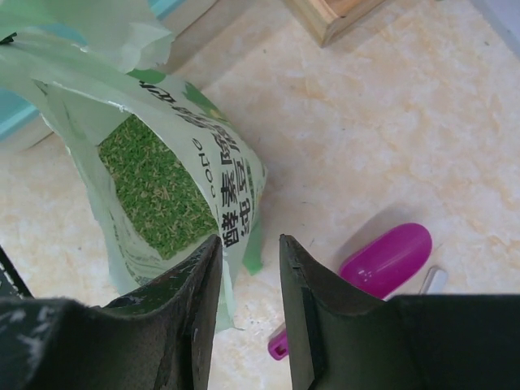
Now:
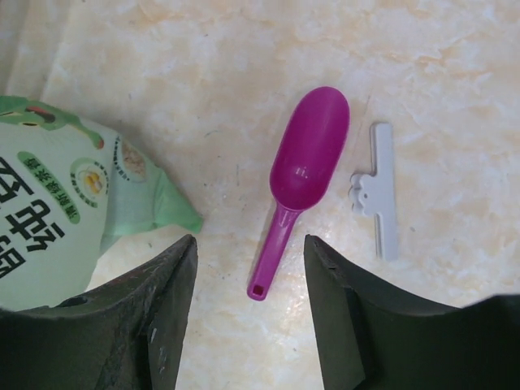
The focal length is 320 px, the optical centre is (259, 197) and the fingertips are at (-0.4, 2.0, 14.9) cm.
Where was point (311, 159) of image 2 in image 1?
[378, 270]
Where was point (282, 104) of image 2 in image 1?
[373, 212]
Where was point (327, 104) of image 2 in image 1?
[417, 239]
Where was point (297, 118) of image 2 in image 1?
[389, 236]
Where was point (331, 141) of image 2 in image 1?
[400, 265]
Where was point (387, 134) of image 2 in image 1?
[442, 280]
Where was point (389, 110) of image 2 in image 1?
[451, 262]
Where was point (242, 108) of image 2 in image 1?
[341, 198]
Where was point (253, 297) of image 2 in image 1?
[271, 354]
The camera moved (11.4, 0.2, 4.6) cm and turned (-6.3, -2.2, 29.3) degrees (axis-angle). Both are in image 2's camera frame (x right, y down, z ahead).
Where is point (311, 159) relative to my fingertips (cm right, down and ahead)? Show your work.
Same point in image 1: (378, 270)
Lens distortion: small
Without the rotation = (378, 270) rotated by (6.3, 2.2, -29.3) degrees = (403, 165)
Disparity in x = 403 − 311 = 92 px
Pixels from centre = 403 − 259 = 144 px
Depth = (focal length × move right − pixels from centre × move ahead) ÷ disparity = (320 × 11.4 − 144 × 4.6) ÷ 92 = (3648 − 662.4) ÷ 92 = 2985.6 ÷ 92 = 32.5 cm
Right of the camera = (x − centre x) × depth ÷ focal length = (311 − 259) × 32.5 ÷ 320 = 5.3 cm
Down from the camera = (y − centre y) × depth ÷ focal length = (159 − 197) × 32.5 ÷ 320 = -3.9 cm
Offset = (right, down, depth) − fingertips = (5.3, -3.9, 32.5) − (-0.4, 2.0, 14.9) = (5.7, -5.9, 17.6) cm
Between the fingers? no
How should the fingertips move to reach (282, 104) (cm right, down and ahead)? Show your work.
Same point in image 1: (373, 212)
Lens distortion: small
Without the rotation = (373, 212) rotated by (6.3, 2.2, -29.3) degrees = (371, 116)
Disparity in x = 371 − 282 = 89 px
Pixels from centre = 371 − 259 = 112 px
Depth = (focal length × move right − pixels from centre × move ahead) ÷ disparity = (320 × 11.4 − 112 × 4.6) ÷ 89 = (3648 − 515.2) ÷ 89 = 3132.8 ÷ 89 = 35.2 cm
Right of the camera = (x − centre x) × depth ÷ focal length = (282 − 259) × 35.2 ÷ 320 = 2.5 cm
Down from the camera = (y − centre y) × depth ÷ focal length = (104 − 197) × 35.2 ÷ 320 = -10.2 cm
Offset = (right, down, depth) − fingertips = (2.5, -10.2, 35.2) − (-0.4, 2.0, 14.9) = (2.9, -12.2, 20.3) cm
Between the fingers? no
